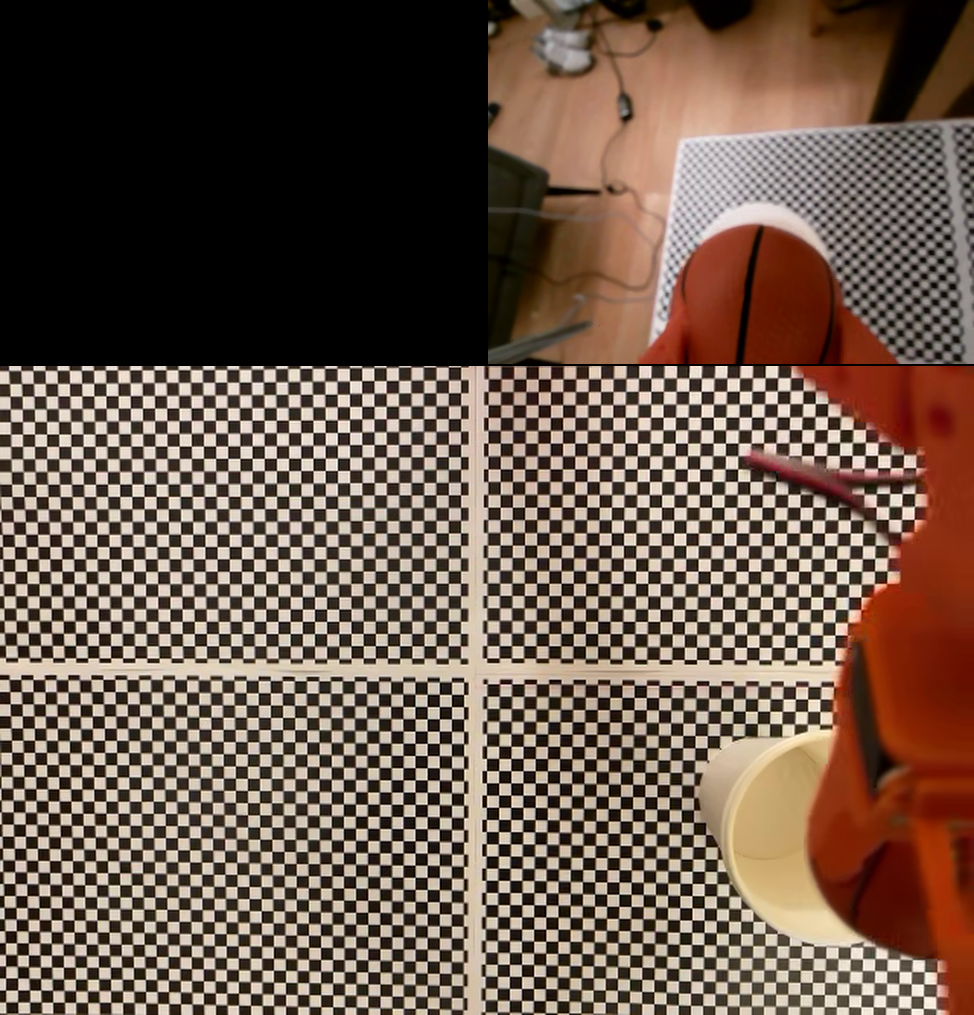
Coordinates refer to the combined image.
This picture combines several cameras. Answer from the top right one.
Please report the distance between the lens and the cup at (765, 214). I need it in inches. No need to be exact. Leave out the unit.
7
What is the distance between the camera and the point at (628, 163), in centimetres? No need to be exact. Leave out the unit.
96
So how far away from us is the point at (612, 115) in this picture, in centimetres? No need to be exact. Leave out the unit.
103
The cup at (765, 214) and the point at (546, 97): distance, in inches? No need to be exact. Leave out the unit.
54
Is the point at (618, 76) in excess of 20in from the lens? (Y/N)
Y
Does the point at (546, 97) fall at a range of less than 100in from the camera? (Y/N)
Y
